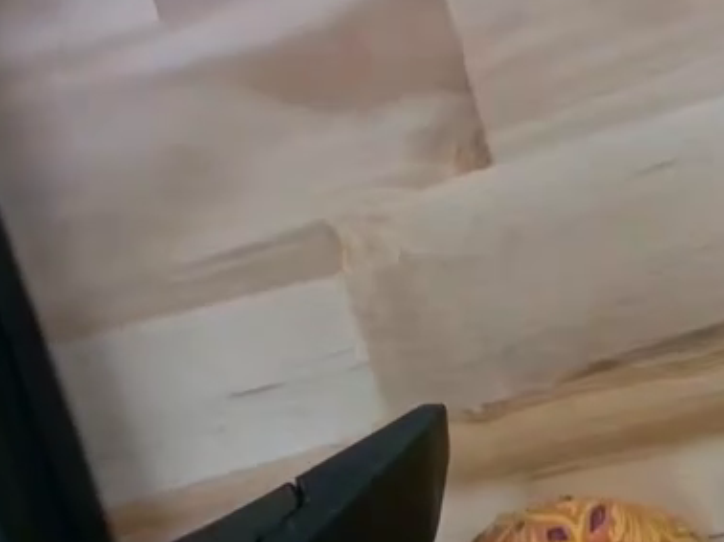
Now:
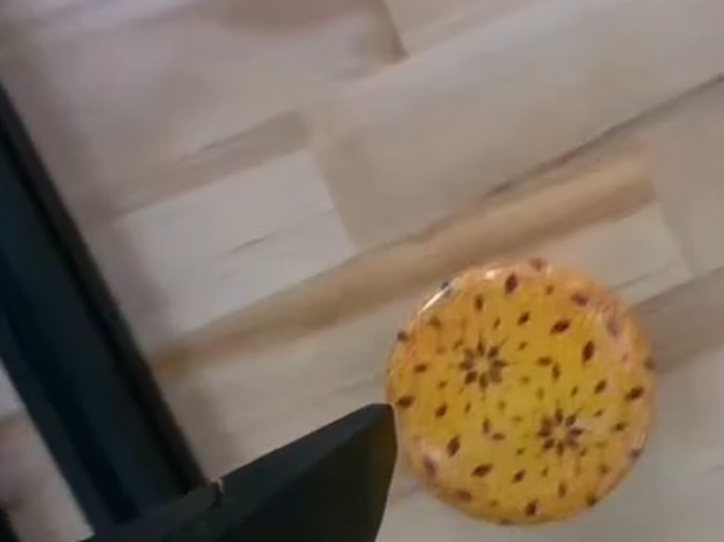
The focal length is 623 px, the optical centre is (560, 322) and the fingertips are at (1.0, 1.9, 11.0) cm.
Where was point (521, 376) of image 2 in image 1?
out of view
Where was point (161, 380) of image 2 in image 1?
out of view
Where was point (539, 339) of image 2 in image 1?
out of view
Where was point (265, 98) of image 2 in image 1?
[291, 203]
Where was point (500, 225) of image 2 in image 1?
[594, 416]
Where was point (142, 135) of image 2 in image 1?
[131, 230]
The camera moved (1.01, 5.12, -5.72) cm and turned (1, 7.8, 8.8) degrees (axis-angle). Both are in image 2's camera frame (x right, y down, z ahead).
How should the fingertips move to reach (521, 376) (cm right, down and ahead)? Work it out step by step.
In image 1: out of view, so can't triangulate
Estimated depth: about 14.0 cm
Right of the camera = (x - centre x) * depth / focal length = (521 - 560) * 14.0 / 623 = -0.9 cm
Down from the camera = (y - centre y) * depth / focal length = (376 - 322) * 14.0 / 623 = 1.2 cm
From the fingertips = (right, down, depth) - fingertips = (-0.9, 1.2, 14.0) - (1.0, 1.9, 11.0) = (-1.9, -0.7, 3.0) cm
Between the fingers? no
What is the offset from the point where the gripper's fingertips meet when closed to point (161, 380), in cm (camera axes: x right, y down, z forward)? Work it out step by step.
In image 1: out of view, so can't triangulate
Estimated depth: about 17.6 cm
Right of the camera = (x - centre x) * depth / focal length = (161 - 560) * 17.6 / 623 = -11.3 cm
Down from the camera = (y - centre y) * depth / focal length = (380 - 322) * 17.6 / 623 = 1.6 cm
From the fingertips = (right, down, depth) - fingertips = (-11.3, 1.6, 17.6) - (1.0, 1.9, 11.0) = (-12.3, -0.3, 6.6) cm
Between the fingers? no
